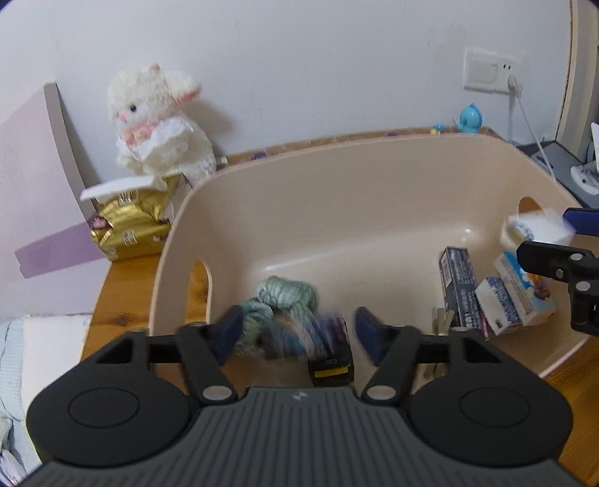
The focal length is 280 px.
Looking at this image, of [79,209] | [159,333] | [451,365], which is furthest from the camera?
[79,209]

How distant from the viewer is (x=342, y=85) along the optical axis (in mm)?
432

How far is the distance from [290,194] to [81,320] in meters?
0.730

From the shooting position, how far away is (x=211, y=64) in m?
0.378

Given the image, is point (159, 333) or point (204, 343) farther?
point (159, 333)

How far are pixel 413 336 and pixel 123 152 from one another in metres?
0.432

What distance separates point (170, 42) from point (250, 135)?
23.4 cm

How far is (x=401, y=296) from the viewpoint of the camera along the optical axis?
246 millimetres

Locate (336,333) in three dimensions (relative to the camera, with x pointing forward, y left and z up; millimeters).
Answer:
(197, -26, -65)

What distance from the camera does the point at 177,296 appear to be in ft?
0.517

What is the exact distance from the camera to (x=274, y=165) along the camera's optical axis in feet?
0.718

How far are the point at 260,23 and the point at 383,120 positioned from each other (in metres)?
0.289

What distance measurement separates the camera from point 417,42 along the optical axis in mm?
373

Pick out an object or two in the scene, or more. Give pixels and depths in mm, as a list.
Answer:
- white plush lamb (157, 123): 336 mm
- cartoon-printed box (317, 333): 199 mm
- beige plastic basket (374, 180): 240 mm
- gold snack bag (127, 224): 314 mm
- blue cartoon carton (523, 292): 163 mm
- dark carton (459, 285): 216 mm

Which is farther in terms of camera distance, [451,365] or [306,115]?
[306,115]

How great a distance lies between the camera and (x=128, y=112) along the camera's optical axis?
1.024 feet

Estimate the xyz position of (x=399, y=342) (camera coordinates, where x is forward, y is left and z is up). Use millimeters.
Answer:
(87, -34, -34)

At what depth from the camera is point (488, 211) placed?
249 mm
